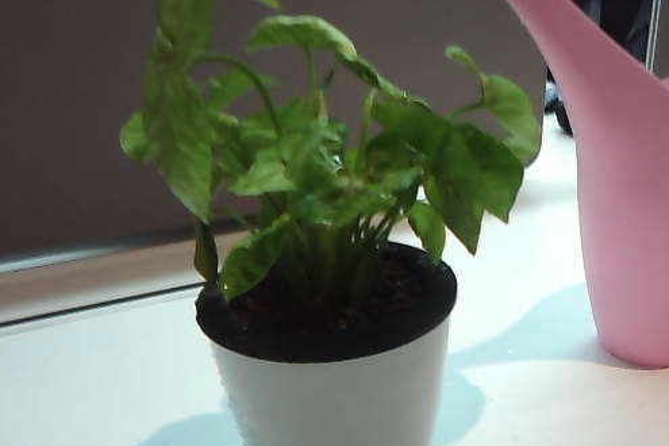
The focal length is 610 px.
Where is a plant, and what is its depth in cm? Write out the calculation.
Position in the image: (333, 193)
Edge pixels: (145, 91), (478, 230)
Size in pixels = √((478 − 145)² + (230 − 91)²) = 361 px
Actual size ≈ 14.2 cm
Distance = focal length × actual size / size in pixels = 610 × 14.2 / 361 = 24.0 cm
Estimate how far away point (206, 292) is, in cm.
31.0
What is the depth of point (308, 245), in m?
0.30
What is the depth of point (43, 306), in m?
0.58
